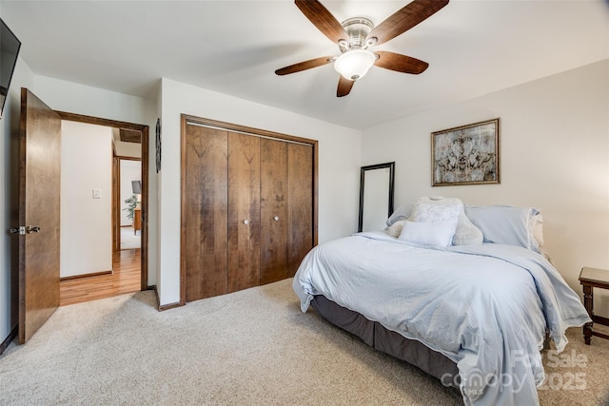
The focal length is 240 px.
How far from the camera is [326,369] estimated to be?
5.29 ft

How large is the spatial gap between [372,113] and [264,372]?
3.27 m

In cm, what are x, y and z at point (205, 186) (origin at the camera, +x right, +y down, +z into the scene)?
(-113, -18, 274)

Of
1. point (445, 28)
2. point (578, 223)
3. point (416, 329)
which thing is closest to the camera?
point (416, 329)

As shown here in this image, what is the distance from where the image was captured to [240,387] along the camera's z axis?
1.46 m

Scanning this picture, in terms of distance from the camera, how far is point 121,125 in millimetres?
2854

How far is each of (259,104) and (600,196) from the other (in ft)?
11.7

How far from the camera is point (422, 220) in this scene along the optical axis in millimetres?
2418

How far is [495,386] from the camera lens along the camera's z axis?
1113mm

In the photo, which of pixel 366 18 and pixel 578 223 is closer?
pixel 366 18

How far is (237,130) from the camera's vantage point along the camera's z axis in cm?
296

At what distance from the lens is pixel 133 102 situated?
294cm

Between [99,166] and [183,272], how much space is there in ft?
7.88

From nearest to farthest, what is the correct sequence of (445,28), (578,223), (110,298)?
(445,28)
(578,223)
(110,298)

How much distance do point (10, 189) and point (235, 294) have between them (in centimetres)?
218

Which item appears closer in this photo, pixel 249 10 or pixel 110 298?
pixel 249 10

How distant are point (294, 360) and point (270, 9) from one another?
237 cm

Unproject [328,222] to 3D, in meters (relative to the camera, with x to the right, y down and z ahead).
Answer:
(0.39, 0.32, 3.89)

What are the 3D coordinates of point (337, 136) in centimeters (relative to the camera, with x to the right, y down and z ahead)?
(54, -110, 399)

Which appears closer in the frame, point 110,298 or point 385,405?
point 385,405

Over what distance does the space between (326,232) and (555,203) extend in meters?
2.62

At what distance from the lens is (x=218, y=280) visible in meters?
2.84

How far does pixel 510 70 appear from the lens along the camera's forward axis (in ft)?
7.53
